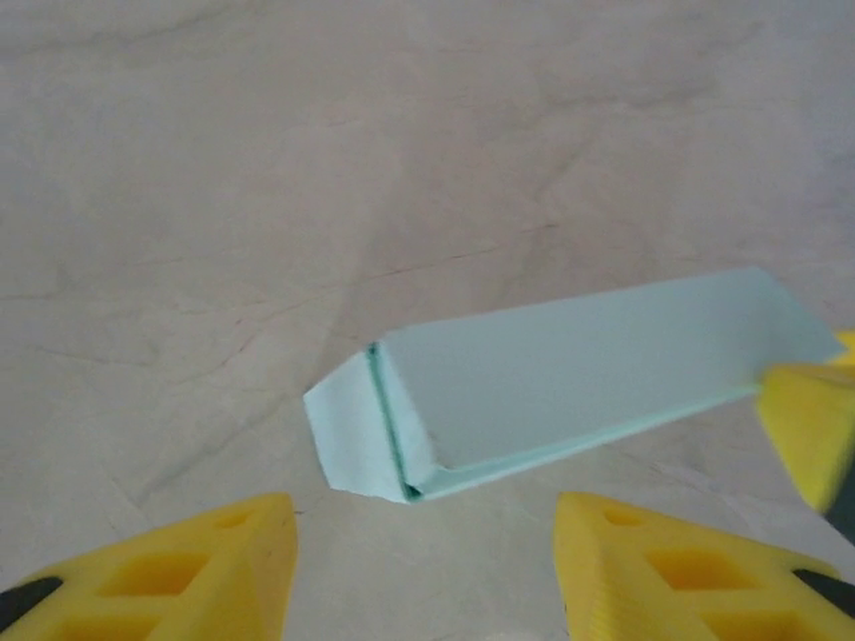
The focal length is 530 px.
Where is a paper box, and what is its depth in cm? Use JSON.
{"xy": [575, 381], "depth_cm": 13.6}
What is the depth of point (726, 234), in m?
0.337
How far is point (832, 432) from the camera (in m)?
0.125
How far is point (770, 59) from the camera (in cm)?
40.5
